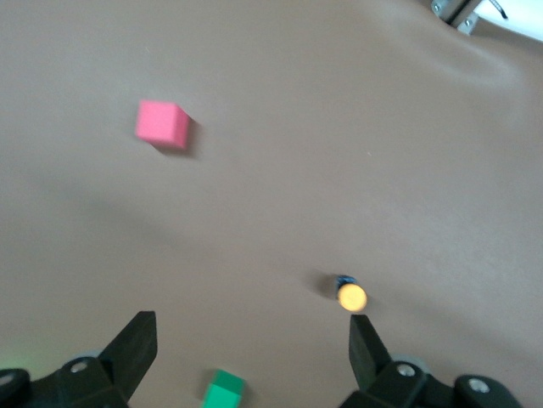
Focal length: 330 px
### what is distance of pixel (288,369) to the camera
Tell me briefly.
The estimated depth of pixel (288,369) from the camera is 55.4 cm.

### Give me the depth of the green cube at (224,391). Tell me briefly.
The estimated depth of the green cube at (224,391) from the camera is 50.9 cm.

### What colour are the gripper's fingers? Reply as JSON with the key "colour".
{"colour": "black"}

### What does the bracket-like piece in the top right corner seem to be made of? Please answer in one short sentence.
It seems to be made of metal.

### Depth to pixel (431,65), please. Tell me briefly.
The distance between the lens and pixel (431,65) is 55.5 cm.

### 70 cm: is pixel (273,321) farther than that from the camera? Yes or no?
no

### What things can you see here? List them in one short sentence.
I can see a pink block, a green block, a small yellow-topped object with a blue part, two black gripper fingers and a bracket-like piece in the top corner.

